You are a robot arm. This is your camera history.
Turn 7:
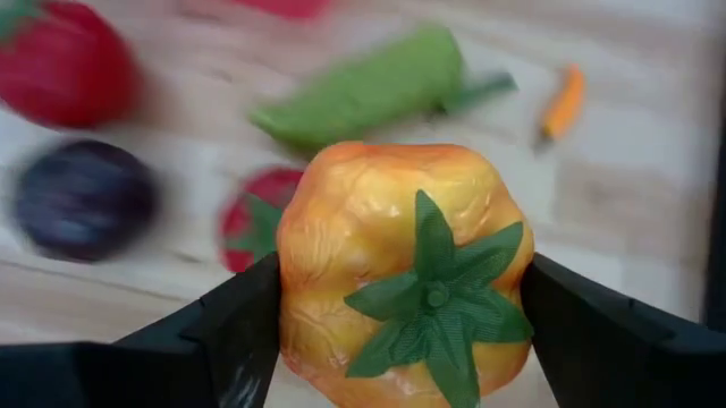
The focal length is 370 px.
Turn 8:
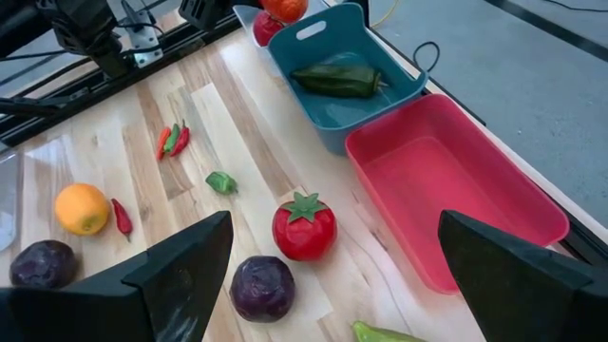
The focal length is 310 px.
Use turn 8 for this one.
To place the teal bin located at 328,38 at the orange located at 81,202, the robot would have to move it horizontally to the left in the image.
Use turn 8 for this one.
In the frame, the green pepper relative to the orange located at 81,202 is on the right.
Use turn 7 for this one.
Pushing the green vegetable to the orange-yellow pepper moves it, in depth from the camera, closer
